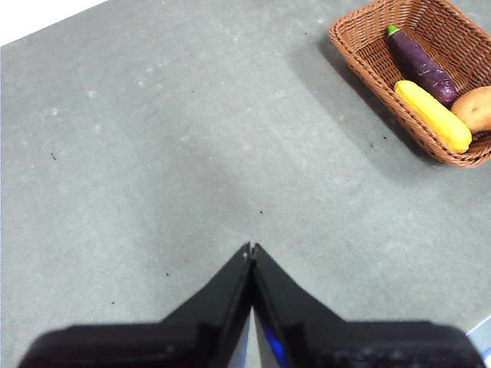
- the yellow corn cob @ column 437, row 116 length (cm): 13
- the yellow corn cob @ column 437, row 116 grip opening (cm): 3
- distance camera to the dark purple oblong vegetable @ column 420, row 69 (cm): 52
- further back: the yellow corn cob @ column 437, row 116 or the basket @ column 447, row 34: basket
